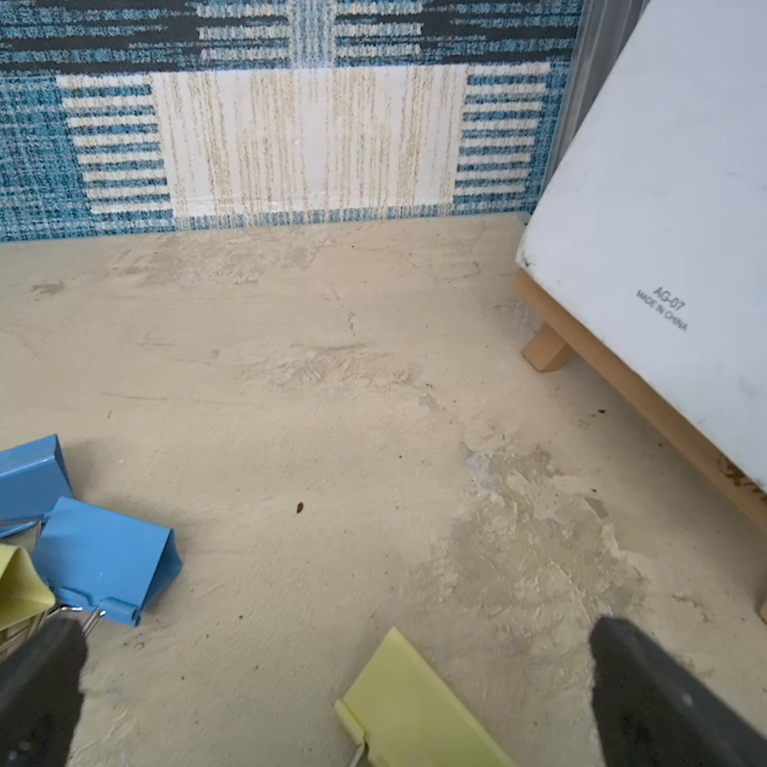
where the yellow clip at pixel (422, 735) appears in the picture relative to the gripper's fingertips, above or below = below
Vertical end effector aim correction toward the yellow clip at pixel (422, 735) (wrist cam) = down
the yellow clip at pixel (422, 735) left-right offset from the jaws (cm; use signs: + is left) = -3
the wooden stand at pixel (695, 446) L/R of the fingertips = right
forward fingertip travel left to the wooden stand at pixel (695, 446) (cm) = 12
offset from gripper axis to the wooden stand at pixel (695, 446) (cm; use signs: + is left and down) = [-14, 4]
